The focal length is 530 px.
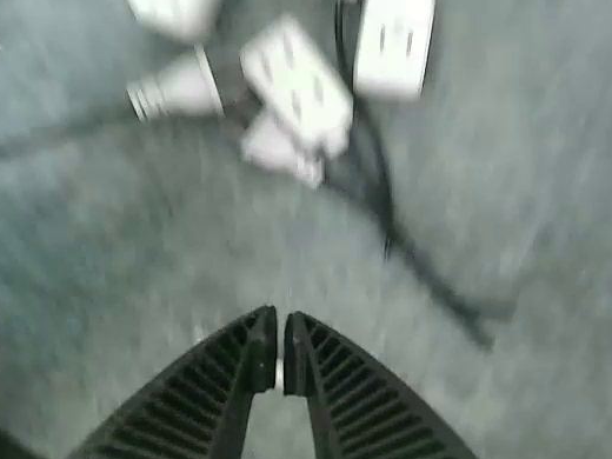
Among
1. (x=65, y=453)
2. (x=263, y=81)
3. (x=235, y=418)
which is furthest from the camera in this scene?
(x=65, y=453)

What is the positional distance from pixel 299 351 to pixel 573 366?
204 mm

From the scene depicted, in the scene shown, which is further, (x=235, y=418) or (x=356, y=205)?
(x=356, y=205)

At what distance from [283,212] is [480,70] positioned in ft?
0.38

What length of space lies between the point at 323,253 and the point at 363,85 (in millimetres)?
81

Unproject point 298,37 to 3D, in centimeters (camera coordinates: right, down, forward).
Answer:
(-0.3, -8.4, 23.6)

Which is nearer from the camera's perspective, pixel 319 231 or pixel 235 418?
pixel 235 418

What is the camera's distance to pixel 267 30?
0.820ft

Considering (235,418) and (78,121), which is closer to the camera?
(235,418)

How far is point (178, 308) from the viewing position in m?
0.26

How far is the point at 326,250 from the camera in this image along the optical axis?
25.9 cm

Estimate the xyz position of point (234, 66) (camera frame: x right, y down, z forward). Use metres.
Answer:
(-0.033, -0.076, 0.251)

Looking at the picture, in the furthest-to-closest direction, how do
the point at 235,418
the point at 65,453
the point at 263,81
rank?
the point at 65,453 → the point at 263,81 → the point at 235,418

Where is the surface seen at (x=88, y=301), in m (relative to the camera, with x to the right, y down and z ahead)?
(-0.106, 0.035, 0.263)

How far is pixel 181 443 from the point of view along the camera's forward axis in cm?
9.0

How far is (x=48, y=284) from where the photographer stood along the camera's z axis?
0.26 meters

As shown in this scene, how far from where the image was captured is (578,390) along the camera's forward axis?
26.7 centimetres

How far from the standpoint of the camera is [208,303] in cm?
26.2

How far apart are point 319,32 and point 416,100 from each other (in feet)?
0.18

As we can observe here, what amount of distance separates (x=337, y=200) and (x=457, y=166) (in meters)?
0.06

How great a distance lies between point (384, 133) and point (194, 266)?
0.11 metres

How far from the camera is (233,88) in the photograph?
0.25 m

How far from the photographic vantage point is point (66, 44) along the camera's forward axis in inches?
9.90
